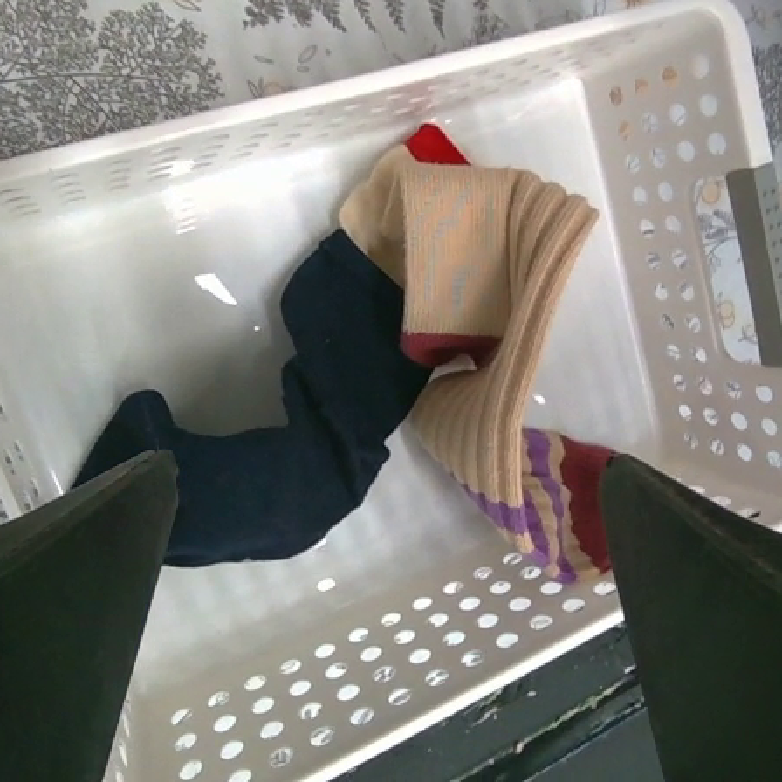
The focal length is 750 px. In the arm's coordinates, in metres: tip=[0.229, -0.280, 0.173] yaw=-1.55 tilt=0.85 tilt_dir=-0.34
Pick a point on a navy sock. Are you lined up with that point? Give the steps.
Navy sock: at (274, 480)
Spot straight below the gripper: (244, 383)
Error right in the image: about 0.001 m
Error up in the image: about -0.028 m
Image right, in the arm's axes = (cos(yaw), sin(yaw)) = (cos(-1.55), sin(-1.55)) = (0.021, -1.000)
Image up, in the arm's axes = (-sin(yaw), cos(yaw)) = (1.000, 0.021)
Move = error right * image right + error up * image up = 0.001 * (0.021, -1.000) + (-0.028) * (1.000, 0.021) = (-0.028, -0.002) m
New position = tip + move = (0.229, -0.280) + (-0.028, -0.002) = (0.201, -0.282) m
Distance to move = sqrt((-0.028)^2 + (-0.002)^2) = 0.028 m
Lined up (within 0.02 m)? 0.028 >= 0.02, so no
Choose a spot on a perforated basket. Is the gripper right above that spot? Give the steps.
Perforated basket: at (60, 276)
Spot straight below the gripper: (244, 383)
Error right in the image: about -0.066 m
Error up in the image: about 0.041 m
Image right, in the arm's axes = (cos(yaw), sin(yaw)) = (cos(-1.55), sin(-1.55)) = (0.021, -1.000)
Image up, in the arm's axes = (-sin(yaw), cos(yaw)) = (1.000, 0.021)
Move = error right * image right + error up * image up = -0.066 * (0.021, -1.000) + 0.041 * (1.000, 0.021) = (0.040, 0.067) m
New position = tip + move = (0.229, -0.280) + (0.040, 0.067) = (0.269, -0.213) m
Distance to move = sqrt(0.040^2 + 0.067^2) = 0.078 m
Lined up (within 0.02 m)? 0.078 >= 0.02, so no
